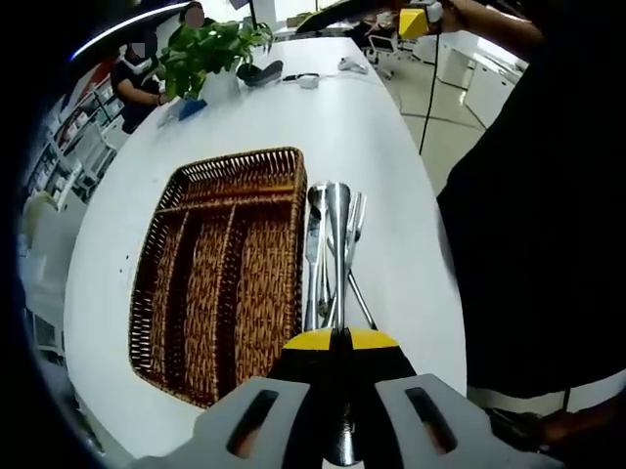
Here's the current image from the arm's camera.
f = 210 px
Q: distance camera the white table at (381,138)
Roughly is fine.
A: In camera coordinates, the white table at (381,138) has a depth of 365mm.
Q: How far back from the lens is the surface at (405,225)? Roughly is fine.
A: The camera sees the surface at (405,225) at a depth of 278mm.
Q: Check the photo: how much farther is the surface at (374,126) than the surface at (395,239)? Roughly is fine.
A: The depth of the surface at (374,126) exceeds that of the surface at (395,239) by 115mm.
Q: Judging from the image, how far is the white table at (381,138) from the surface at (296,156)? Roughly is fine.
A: The distance from the white table at (381,138) to the surface at (296,156) is 188mm.
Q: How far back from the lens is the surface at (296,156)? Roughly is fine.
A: In camera coordinates, the surface at (296,156) has a depth of 286mm.
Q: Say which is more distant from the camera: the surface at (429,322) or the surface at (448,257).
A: Checking the surface at (429,322) against the surface at (448,257), the farther from the camera turns out to be the surface at (448,257).
